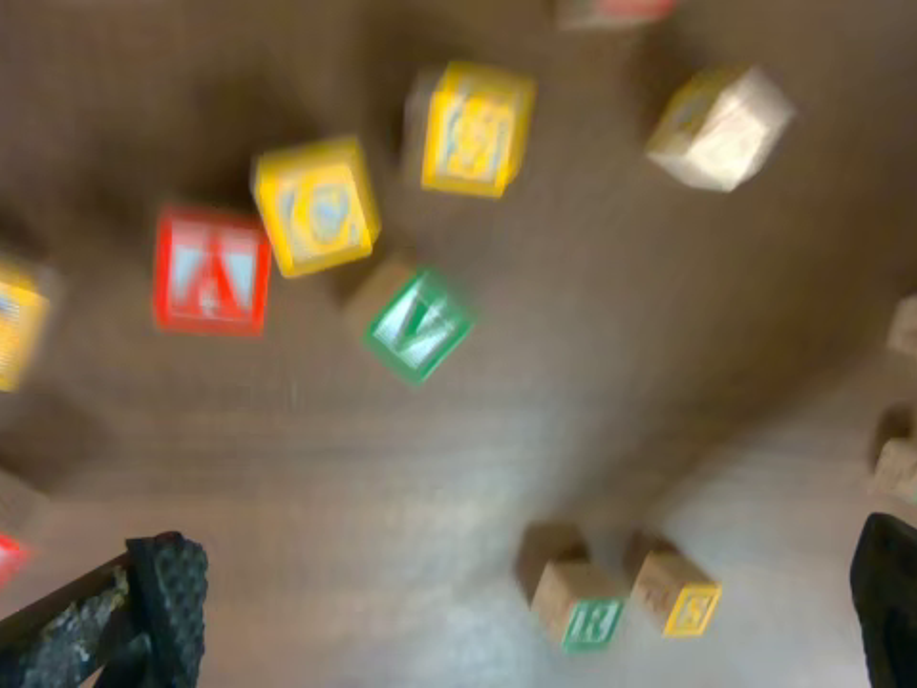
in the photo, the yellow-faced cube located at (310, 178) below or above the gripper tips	above
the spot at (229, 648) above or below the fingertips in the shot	below
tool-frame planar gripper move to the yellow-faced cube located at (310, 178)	left: 0.06 metres, then up: 0.04 metres
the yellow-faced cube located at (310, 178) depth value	0.18 metres
